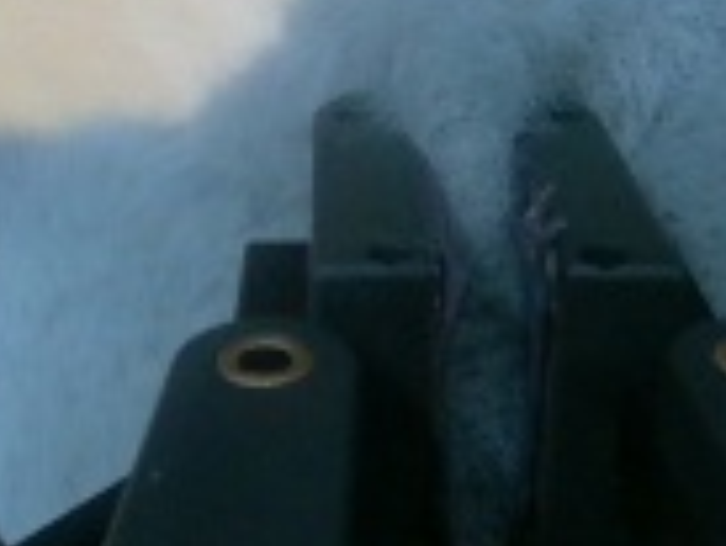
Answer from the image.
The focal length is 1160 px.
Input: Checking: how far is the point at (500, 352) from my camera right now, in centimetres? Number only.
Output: 9.1
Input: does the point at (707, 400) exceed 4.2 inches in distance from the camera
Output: No
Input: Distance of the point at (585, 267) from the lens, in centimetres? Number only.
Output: 7.8
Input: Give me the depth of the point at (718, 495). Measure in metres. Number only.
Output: 0.065
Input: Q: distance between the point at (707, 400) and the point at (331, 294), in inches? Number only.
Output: 1.0
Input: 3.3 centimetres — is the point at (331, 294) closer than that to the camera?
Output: No
